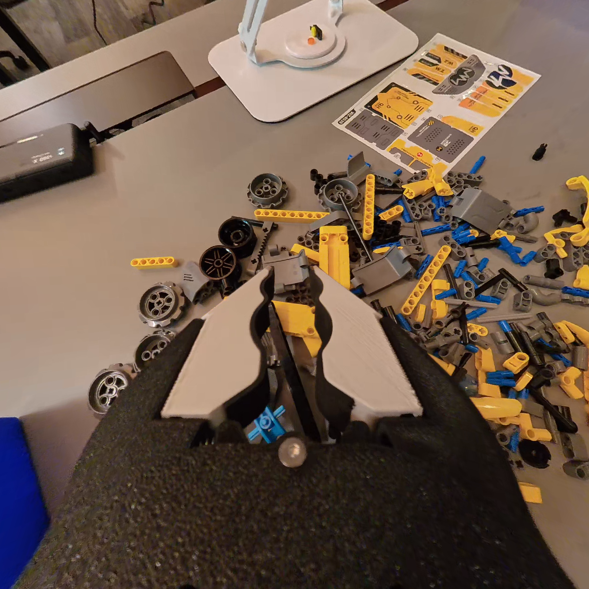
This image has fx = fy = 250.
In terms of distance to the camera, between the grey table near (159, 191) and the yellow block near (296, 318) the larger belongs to the grey table.
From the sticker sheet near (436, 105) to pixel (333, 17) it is 18.8 cm.
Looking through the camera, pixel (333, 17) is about 31.5 cm away.
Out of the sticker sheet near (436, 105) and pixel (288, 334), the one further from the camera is the sticker sheet near (436, 105).
